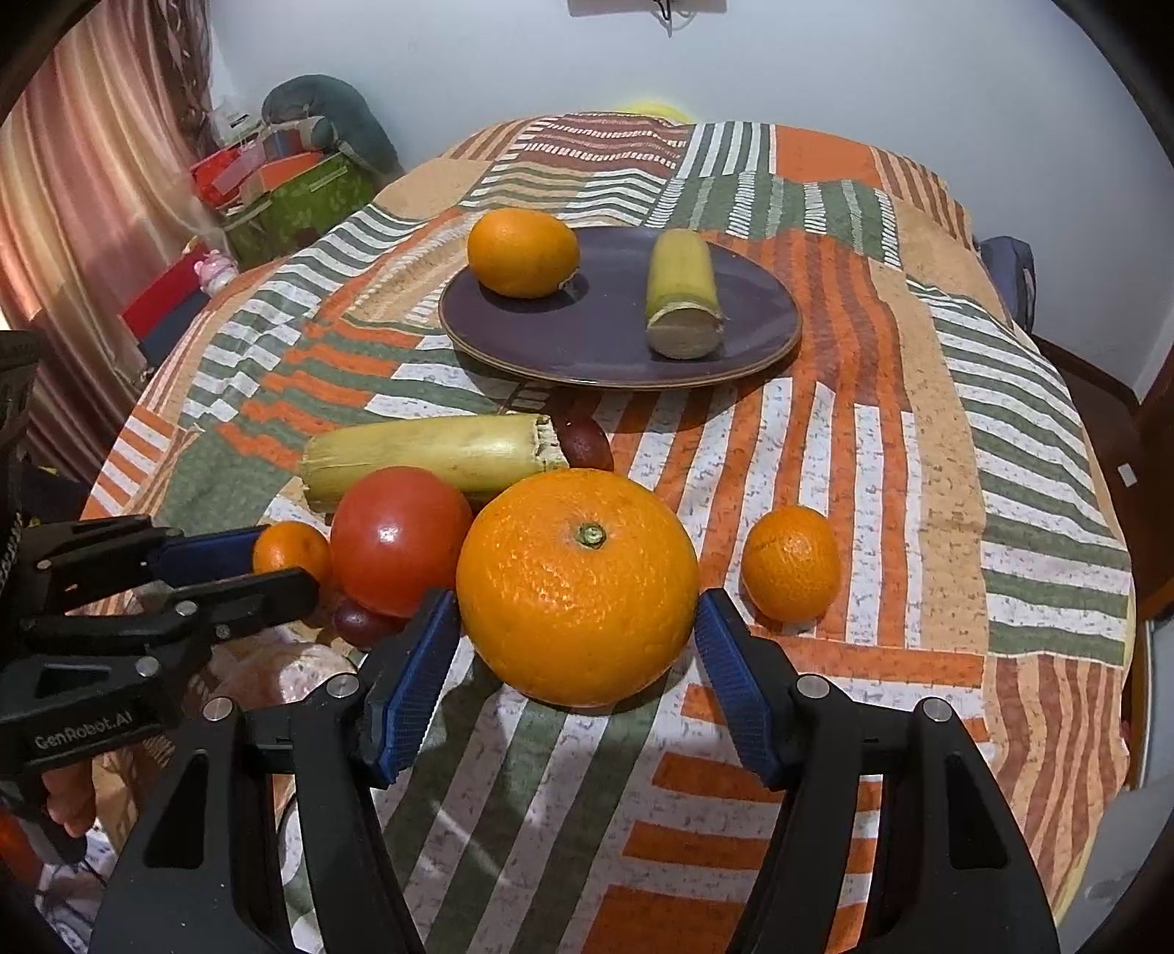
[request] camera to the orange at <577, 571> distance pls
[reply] 0.101 meters, roughly.
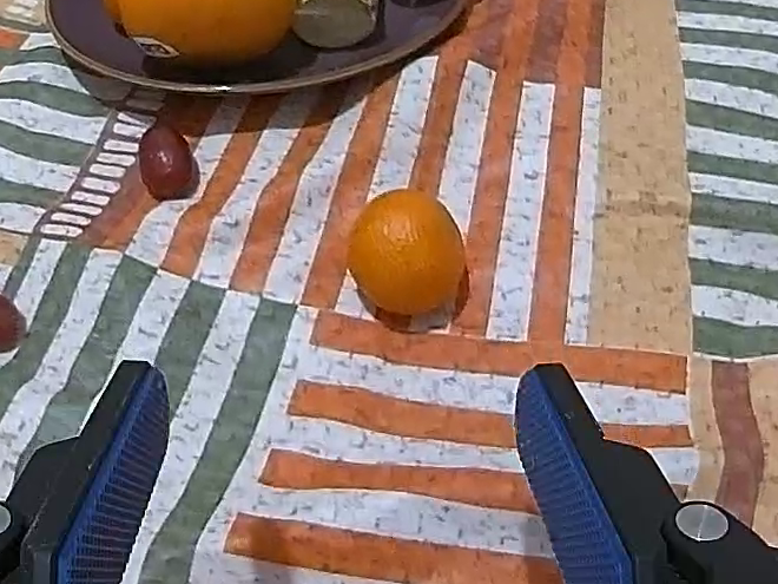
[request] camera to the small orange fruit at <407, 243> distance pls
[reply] 0.209 meters, roughly.
